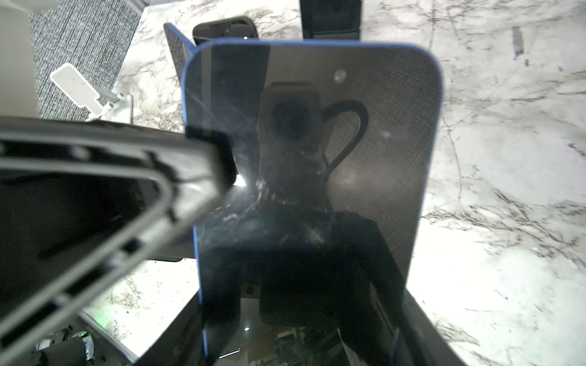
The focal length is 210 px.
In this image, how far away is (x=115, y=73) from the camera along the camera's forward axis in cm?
61.6

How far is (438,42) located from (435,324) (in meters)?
0.343

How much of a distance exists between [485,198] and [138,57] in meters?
0.761

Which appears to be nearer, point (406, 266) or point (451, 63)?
point (406, 266)

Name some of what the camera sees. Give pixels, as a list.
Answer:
- phone (317, 152)

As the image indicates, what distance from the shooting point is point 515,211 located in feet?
0.737

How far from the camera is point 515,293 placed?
0.211 meters

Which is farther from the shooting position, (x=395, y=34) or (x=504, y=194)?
(x=395, y=34)

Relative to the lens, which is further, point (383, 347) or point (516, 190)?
point (516, 190)

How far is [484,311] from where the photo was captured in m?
0.216

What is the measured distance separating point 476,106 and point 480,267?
182mm

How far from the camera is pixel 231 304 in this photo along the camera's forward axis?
72 mm

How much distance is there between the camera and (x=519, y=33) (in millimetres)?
261

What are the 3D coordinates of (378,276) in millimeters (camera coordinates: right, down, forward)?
(32, 32, 70)

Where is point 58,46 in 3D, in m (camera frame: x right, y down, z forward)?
(-0.555, -0.296, 0.500)

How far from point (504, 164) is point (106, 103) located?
70.5 cm

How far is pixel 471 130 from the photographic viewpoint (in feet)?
0.837

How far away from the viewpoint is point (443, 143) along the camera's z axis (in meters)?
0.263
